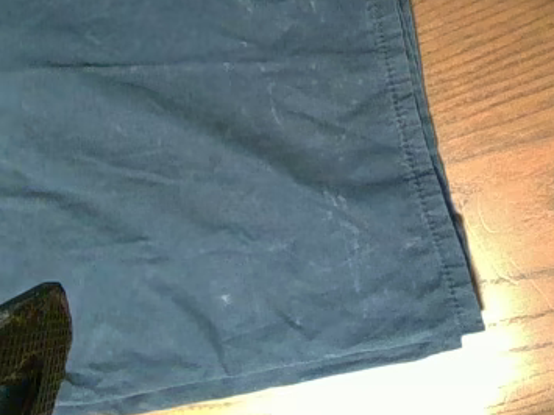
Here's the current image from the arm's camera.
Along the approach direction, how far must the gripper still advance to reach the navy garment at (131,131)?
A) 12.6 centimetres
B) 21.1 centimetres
B) 21.1 centimetres
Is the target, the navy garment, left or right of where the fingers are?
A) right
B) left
B) left
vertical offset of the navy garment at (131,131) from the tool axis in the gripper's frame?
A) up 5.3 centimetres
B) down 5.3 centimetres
B) down 5.3 centimetres
